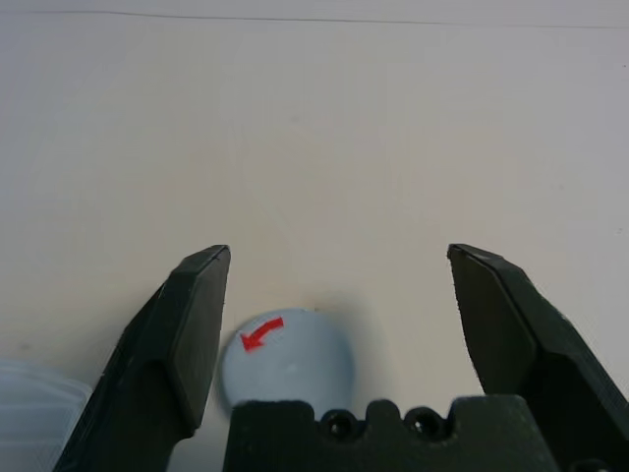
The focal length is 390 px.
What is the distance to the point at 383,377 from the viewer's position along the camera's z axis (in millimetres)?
158

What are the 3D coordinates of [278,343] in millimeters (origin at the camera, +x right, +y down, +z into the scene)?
(-13, 46, 165)

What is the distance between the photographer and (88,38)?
0.34m

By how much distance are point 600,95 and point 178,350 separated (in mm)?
380

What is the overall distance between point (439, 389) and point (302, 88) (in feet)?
0.77

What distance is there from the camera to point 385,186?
0.758 feet

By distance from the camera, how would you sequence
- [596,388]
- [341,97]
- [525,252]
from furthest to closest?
1. [341,97]
2. [525,252]
3. [596,388]

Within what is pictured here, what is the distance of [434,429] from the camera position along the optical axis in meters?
0.06

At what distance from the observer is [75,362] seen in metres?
0.16

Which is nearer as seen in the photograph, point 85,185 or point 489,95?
point 85,185

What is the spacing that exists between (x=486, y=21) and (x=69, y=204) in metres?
0.43

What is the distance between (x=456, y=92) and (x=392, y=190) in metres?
0.13

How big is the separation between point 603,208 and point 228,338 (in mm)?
227

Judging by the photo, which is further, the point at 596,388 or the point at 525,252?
the point at 525,252

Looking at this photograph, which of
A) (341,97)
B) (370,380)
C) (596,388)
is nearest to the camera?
(596,388)

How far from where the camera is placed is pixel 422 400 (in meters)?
0.15

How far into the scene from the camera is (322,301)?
7.06 inches

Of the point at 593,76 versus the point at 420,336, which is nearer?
the point at 420,336

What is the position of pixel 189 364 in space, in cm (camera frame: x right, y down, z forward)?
(-2.6, 2.9, 8.5)

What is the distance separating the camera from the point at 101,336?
165mm

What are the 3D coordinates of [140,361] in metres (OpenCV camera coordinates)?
(-0.032, 0.024, 0.074)

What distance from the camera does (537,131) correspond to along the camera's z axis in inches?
10.86

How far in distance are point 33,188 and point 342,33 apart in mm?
293
